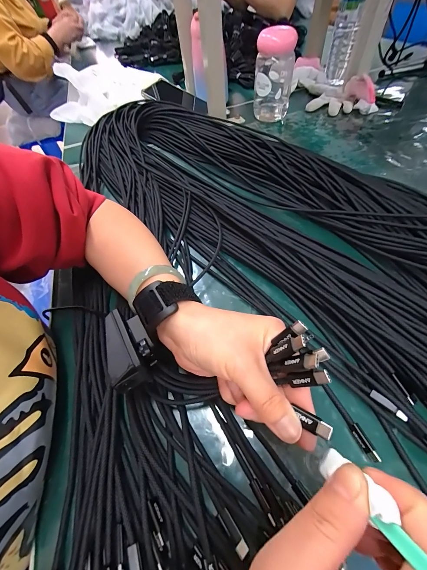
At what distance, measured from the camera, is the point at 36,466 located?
0.566 ft

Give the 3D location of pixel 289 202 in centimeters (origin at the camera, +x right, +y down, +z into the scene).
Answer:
(10.9, -12.0, 35.0)

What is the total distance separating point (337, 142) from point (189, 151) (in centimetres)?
27.7

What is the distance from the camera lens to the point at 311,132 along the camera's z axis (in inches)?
19.32

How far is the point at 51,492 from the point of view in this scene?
188 mm

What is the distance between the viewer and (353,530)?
0.10 meters

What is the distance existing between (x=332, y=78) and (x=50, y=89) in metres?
1.23

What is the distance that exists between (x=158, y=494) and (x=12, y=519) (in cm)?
9.0

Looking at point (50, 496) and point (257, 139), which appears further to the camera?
point (257, 139)

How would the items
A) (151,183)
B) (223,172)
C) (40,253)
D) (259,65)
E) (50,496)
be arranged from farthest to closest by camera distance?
1. (259,65)
2. (223,172)
3. (151,183)
4. (40,253)
5. (50,496)

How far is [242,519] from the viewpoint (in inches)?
6.48

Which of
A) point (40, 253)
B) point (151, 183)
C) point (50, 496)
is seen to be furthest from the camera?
point (151, 183)

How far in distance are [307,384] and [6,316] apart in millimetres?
234

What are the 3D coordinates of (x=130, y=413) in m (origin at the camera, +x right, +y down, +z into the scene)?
(-0.072, 0.112, 0.211)

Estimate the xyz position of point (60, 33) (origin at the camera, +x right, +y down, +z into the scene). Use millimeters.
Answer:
(-662, -1090, 1052)

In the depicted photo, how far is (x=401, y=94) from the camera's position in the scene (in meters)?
0.64

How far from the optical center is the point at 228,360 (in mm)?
154

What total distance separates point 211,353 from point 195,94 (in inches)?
25.16

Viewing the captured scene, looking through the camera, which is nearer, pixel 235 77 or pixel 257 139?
pixel 257 139

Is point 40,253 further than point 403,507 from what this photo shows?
Yes

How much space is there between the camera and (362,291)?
23.9cm

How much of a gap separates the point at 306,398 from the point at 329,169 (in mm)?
322

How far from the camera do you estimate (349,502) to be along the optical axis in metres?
0.10
